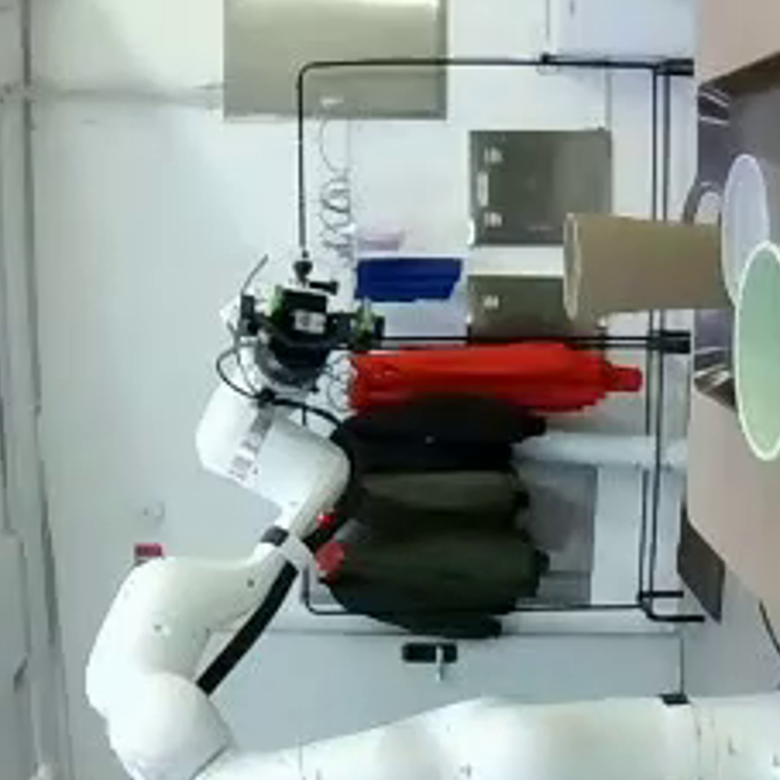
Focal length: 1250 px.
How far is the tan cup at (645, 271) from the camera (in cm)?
99.7
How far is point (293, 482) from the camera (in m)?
1.351
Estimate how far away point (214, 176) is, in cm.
447.1
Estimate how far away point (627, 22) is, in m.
4.252
